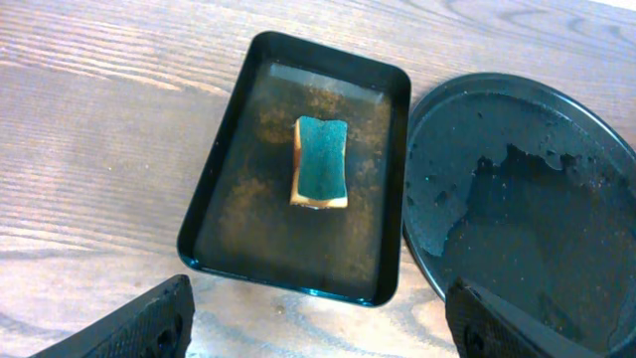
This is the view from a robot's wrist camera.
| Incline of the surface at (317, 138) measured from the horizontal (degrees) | 2 |
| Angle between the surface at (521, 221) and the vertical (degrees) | 90 |
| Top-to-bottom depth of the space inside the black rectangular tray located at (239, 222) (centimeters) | 3 |
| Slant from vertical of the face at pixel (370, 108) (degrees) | 89 |
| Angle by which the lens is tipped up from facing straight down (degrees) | 26 |
